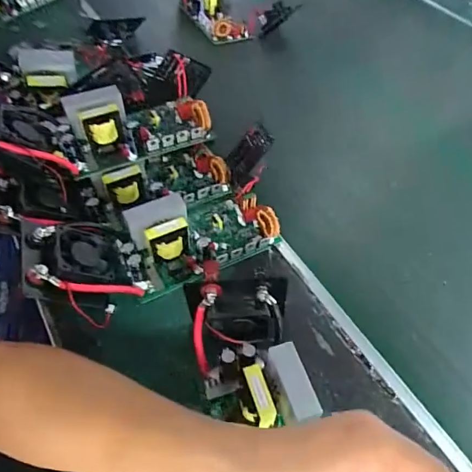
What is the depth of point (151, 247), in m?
0.48
